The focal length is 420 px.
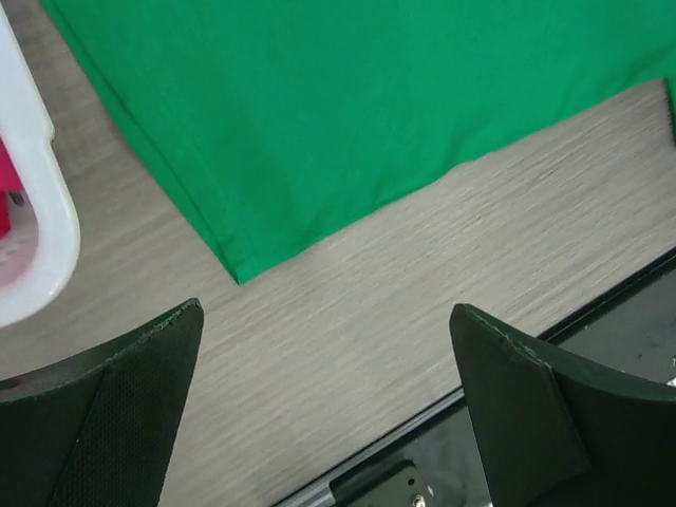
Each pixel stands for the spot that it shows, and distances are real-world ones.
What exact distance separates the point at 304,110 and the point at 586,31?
226 mm

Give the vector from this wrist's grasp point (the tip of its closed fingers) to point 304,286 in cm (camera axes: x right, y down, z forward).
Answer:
(-2.1, 0.4, 14.5)

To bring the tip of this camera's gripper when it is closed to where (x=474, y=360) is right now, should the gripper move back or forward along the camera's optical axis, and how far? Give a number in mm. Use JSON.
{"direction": "back", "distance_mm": 24}

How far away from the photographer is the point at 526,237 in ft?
1.090

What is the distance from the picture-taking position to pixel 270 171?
273 millimetres

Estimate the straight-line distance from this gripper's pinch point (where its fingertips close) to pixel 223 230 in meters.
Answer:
0.146

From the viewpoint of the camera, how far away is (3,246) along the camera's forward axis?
8.26 inches

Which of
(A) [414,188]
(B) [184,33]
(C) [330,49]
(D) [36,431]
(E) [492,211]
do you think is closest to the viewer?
(D) [36,431]

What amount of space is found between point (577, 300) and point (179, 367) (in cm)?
34.5

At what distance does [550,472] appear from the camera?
8.3 cm

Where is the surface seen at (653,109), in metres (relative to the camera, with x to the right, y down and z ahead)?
(0.261, -0.122, 0.340)

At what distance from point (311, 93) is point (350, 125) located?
0.033 m

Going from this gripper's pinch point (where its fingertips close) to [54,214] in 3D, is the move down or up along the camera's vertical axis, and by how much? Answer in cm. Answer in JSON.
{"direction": "up", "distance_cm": 3.4}

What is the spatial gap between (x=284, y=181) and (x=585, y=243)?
258 mm

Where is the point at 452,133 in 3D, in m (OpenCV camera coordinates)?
(0.082, -0.088, 0.299)

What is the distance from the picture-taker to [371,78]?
27.8 cm

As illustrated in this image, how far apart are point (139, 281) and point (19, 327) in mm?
76

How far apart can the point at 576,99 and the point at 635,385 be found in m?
0.314

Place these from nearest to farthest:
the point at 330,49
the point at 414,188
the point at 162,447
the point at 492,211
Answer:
the point at 162,447 → the point at 330,49 → the point at 414,188 → the point at 492,211

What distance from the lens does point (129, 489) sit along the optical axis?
0.311ft

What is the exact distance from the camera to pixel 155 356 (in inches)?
4.29

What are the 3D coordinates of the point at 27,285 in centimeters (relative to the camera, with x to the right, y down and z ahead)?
(-11.8, 1.1, 15.6)

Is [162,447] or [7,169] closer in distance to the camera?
[162,447]

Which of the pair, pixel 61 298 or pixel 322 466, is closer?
pixel 61 298

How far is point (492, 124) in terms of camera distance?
1.001 ft

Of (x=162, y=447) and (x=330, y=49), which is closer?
(x=162, y=447)

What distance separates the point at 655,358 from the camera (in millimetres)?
388
